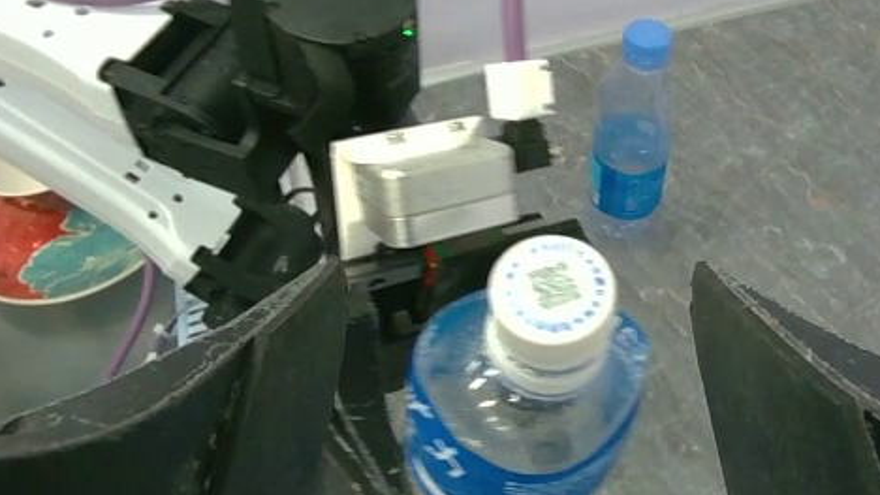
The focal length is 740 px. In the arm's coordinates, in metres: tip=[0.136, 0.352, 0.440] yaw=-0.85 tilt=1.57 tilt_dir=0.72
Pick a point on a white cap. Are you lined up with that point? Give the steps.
White cap: at (551, 288)
Spot straight below the gripper: (520, 332)
Gap right in the picture ~ 0.007 m
Gap up in the picture ~ 0.010 m
Picture right, in the arm's axes = (cos(yaw), sin(yaw)) = (cos(-0.85), sin(-0.85)) = (0.660, -0.751)
Picture up, in the arm's axes = (-sin(yaw), cos(yaw)) = (0.751, 0.660)
Move = gap right * picture right + gap up * picture up = 0.007 * (0.660, -0.751) + 0.010 * (0.751, 0.660) = (0.012, 0.001) m
Goal = tip + move = (0.136, 0.352) + (0.012, 0.001) = (0.148, 0.353) m
Distance to move = sqrt(0.012**2 + 0.001**2) = 0.012 m
Lined up (within 0.02 m)? 0.012 < 0.02, so yes
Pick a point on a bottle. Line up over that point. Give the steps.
Bottle: at (504, 454)
Spot straight below the gripper: (520, 332)
Gap right in the picture ~ -0.004 m
Gap up in the picture ~ -0.014 m
Picture right, in the arm's axes = (cos(yaw), sin(yaw)) = (cos(-0.85), sin(-0.85)) = (0.660, -0.751)
Picture up, in the arm's axes = (-sin(yaw), cos(yaw)) = (0.751, 0.660)
Move = gap right * picture right + gap up * picture up = -0.004 * (0.660, -0.751) + (-0.014) * (0.751, 0.660) = (-0.013, -0.006) m
Goal = tip + move = (0.136, 0.352) + (-0.013, -0.006) = (0.123, 0.346) m
Distance to move = sqrt((-0.013)**2 + (-0.006)**2) = 0.014 m
Already lined up (within 0.02 m)? 0.014 < 0.02, so yes
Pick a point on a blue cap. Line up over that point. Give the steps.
Blue cap: at (645, 38)
Spot straight below the gripper: (520, 332)
Gap right in the picture ~ 0.084 m
Gap up in the picture ~ 0.311 m
Picture right, in the arm's axes = (cos(yaw), sin(yaw)) = (cos(-0.85), sin(-0.85)) = (0.660, -0.751)
Picture up, in the arm's axes = (-sin(yaw), cos(yaw)) = (0.751, 0.660)
Move = gap right * picture right + gap up * picture up = 0.084 * (0.660, -0.751) + 0.311 * (0.751, 0.660) = (0.289, 0.142) m
Goal = tip + move = (0.136, 0.352) + (0.289, 0.142) = (0.425, 0.494) m
Distance to move = sqrt(0.289**2 + 0.142**2) = 0.322 m
Already lined up (within 0.02 m)? 0.322 >= 0.02, so no
